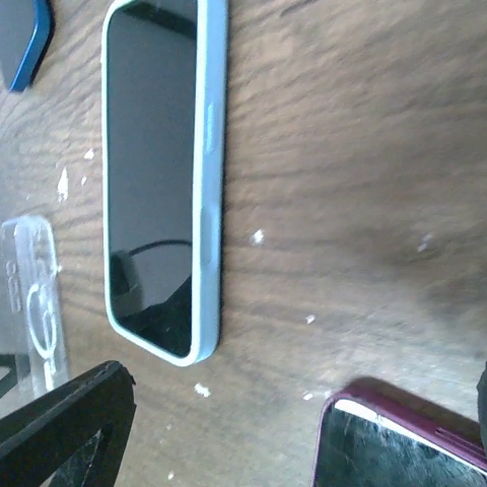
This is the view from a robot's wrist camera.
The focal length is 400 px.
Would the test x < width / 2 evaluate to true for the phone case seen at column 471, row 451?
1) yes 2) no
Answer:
2)
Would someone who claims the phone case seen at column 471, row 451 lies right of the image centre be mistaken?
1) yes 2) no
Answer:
2)
